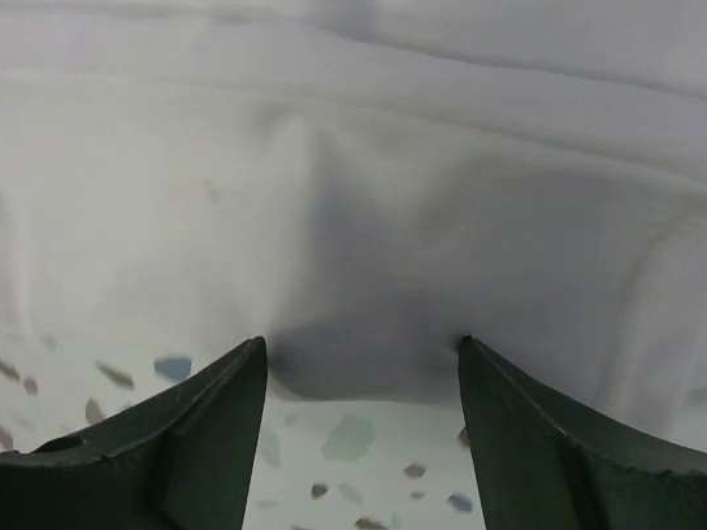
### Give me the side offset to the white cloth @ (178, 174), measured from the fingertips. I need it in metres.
Left 0.055m

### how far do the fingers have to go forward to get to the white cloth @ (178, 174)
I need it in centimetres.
4.2cm

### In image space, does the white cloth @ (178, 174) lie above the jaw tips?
Yes

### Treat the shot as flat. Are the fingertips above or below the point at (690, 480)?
Above

